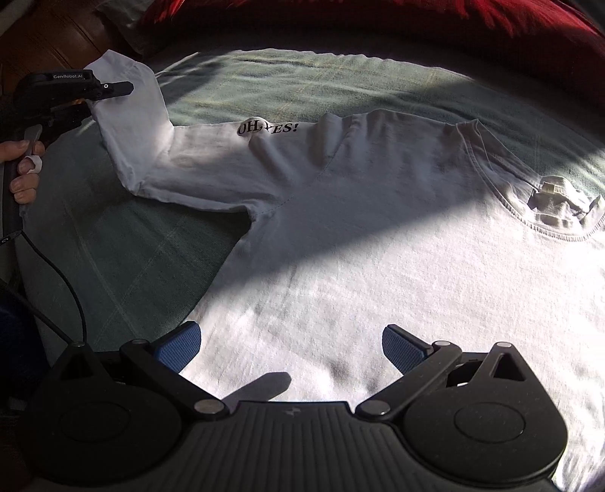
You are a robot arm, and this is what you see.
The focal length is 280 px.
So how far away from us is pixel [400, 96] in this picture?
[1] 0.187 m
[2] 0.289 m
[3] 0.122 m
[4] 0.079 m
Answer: [2]
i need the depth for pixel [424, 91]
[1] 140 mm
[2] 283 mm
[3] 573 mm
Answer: [2]
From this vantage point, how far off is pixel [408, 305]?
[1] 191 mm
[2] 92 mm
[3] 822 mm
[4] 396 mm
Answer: [1]
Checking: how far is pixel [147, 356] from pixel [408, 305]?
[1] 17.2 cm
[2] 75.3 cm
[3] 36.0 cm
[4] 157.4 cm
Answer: [1]
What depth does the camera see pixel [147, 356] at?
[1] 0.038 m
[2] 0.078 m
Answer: [2]
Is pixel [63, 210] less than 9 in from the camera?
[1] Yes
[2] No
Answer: [2]
